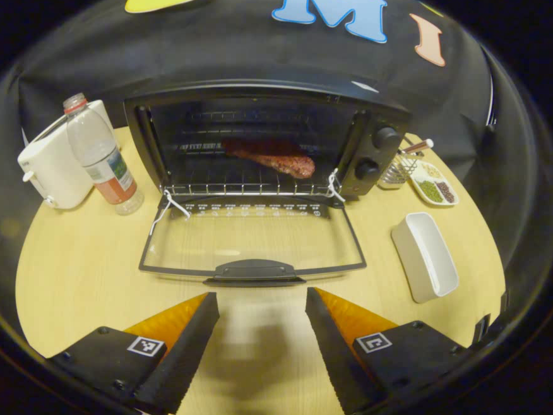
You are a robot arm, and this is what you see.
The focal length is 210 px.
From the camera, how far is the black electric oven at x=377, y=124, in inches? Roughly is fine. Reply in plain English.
That's 8 inches.
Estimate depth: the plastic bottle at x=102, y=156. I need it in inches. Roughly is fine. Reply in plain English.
The camera is 7 inches from the plastic bottle at x=102, y=156.
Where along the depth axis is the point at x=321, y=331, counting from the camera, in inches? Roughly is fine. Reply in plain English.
Somewhere near 4 inches.
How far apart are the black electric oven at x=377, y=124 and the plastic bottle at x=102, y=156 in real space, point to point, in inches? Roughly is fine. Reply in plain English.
Around 13 inches.
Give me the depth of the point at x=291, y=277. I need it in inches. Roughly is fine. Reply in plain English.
Roughly 8 inches.
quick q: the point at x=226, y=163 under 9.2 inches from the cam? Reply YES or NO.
NO.
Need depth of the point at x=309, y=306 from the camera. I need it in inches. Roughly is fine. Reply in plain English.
Its depth is about 6 inches.
